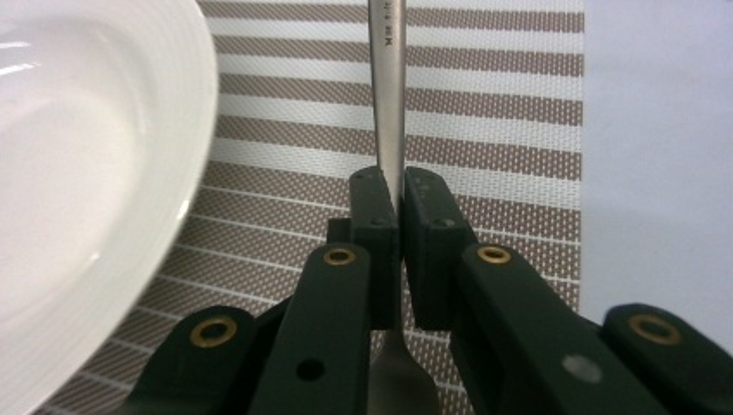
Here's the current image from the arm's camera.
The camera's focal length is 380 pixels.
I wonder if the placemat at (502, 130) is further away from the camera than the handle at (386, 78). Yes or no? Yes
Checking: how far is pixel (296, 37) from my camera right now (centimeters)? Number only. 18.0
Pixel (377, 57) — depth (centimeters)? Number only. 10.2
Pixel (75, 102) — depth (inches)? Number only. 6.8
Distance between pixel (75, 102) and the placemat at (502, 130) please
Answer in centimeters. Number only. 19.1
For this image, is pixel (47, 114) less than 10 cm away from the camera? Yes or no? No
